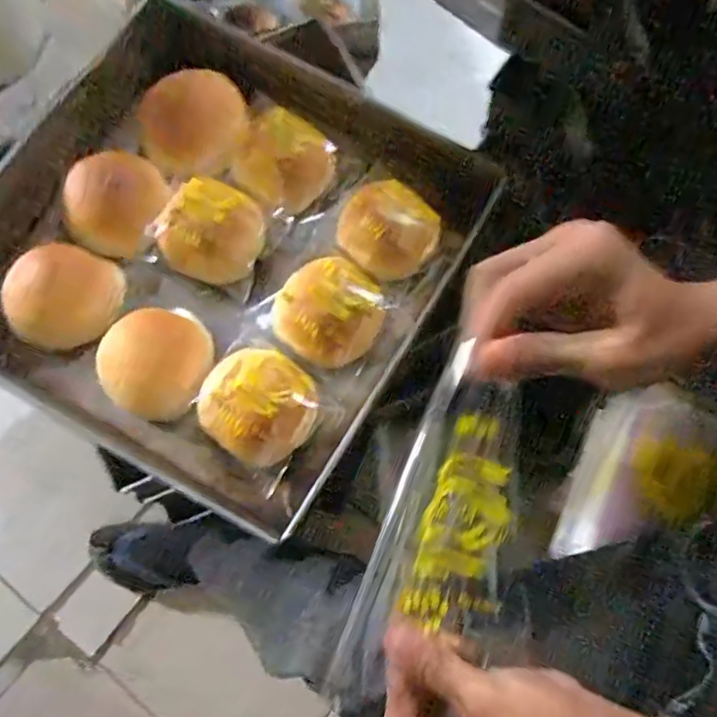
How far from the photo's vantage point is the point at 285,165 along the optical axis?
570 mm

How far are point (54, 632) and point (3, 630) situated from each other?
0.347 meters

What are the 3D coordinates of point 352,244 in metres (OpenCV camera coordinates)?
(-0.003, -0.106, 0.549)

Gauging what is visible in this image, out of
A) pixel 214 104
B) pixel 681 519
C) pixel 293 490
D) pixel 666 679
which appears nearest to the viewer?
pixel 666 679

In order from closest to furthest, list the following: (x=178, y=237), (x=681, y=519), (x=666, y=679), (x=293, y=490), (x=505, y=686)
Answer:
(x=505, y=686) < (x=666, y=679) < (x=681, y=519) < (x=293, y=490) < (x=178, y=237)

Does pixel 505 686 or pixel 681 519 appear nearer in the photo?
pixel 505 686

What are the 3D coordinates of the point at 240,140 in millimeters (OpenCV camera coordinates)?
(-114, -213, 600)

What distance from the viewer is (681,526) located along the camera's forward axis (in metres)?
0.347

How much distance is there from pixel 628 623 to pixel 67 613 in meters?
0.773

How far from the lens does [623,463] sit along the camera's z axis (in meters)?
0.377

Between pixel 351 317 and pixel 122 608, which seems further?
pixel 122 608

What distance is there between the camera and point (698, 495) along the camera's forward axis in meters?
0.348

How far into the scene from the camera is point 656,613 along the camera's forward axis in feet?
1.059

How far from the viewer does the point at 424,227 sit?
540 mm

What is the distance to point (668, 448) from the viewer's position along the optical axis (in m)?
0.367

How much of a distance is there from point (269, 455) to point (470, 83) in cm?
80.7

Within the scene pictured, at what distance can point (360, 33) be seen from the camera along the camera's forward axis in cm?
103.5

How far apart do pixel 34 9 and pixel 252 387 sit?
1008 millimetres

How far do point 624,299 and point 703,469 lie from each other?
7.66 inches

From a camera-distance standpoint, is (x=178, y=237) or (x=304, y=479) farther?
(x=178, y=237)

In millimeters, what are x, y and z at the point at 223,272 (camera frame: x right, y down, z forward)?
(-128, -79, 564)

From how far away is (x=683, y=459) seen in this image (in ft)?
1.179

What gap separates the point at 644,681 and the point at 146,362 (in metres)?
0.458
